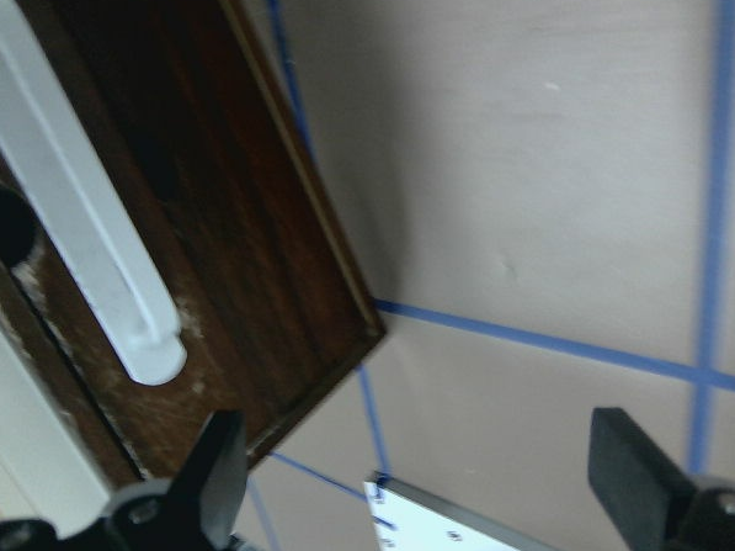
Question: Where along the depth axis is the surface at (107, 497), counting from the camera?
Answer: about 27.3 cm

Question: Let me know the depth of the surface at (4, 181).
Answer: about 24.5 cm

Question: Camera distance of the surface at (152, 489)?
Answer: about 10.1 cm

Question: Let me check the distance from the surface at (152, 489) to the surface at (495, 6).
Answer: about 24.4 cm

